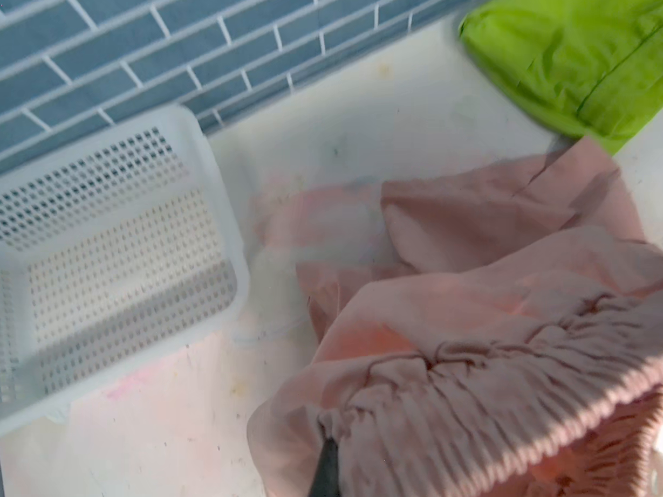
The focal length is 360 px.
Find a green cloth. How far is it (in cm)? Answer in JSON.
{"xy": [594, 36], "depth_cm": 49.8}
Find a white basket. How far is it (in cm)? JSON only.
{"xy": [76, 268], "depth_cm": 49.1}
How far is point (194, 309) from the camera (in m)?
0.461
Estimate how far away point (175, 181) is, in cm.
51.9
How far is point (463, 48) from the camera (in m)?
0.561
